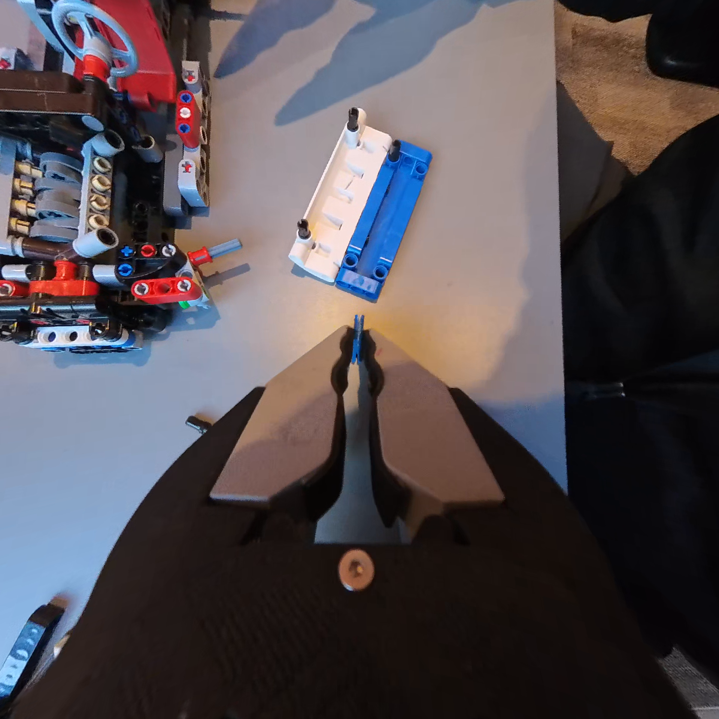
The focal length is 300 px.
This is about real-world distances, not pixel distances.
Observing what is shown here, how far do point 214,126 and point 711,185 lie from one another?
0.852 feet

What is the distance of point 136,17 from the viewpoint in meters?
0.123

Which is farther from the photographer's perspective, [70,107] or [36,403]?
[36,403]

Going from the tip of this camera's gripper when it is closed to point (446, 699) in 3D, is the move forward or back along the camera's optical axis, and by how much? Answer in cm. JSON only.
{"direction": "back", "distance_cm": 11.4}

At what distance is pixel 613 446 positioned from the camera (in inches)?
6.32

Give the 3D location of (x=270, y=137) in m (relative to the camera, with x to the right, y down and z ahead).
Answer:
(-0.049, -0.122, 0.166)

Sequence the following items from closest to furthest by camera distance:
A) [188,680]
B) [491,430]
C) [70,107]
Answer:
[188,680], [491,430], [70,107]

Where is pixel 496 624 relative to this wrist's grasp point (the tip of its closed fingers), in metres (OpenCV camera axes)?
(0.020, 0.054, -0.108)

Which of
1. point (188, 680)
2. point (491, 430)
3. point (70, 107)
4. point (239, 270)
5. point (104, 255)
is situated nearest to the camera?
point (188, 680)

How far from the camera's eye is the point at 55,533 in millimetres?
128

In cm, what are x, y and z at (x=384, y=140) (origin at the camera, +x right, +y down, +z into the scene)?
(1.3, -11.9, 16.4)

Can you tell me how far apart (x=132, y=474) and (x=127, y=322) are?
67mm

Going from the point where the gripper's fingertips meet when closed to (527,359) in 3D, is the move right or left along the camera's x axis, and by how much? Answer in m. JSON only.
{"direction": "right", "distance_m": 0.091}

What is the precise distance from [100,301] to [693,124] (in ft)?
5.952

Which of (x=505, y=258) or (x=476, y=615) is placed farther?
(x=505, y=258)

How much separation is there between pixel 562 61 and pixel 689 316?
1.489 meters

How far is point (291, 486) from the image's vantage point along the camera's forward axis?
0.067 metres

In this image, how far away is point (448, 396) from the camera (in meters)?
0.092

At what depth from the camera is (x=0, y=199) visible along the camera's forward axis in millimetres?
111

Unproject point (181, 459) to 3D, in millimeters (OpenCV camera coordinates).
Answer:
(-43, 24, 73)

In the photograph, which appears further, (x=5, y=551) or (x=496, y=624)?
(x=5, y=551)

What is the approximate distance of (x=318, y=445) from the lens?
0.076 m

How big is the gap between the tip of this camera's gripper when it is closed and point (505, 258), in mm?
95

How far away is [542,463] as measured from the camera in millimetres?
156

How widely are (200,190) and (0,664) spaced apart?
21.4 centimetres

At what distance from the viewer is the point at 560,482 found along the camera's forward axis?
0.154 m

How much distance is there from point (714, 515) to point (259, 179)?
0.883ft
